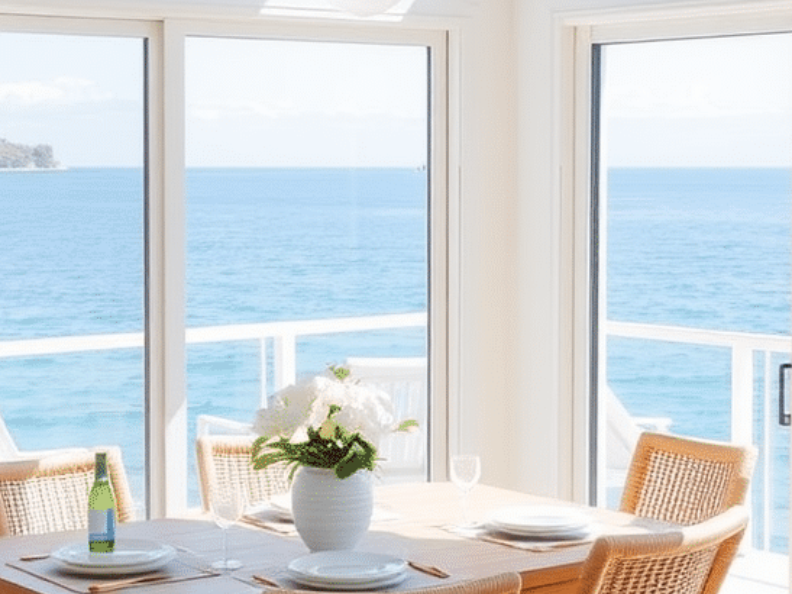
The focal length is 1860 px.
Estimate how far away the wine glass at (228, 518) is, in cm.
500.4
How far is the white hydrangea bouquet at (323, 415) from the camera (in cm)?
392.8
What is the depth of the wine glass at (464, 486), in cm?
422.7
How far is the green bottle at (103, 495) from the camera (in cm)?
376.5
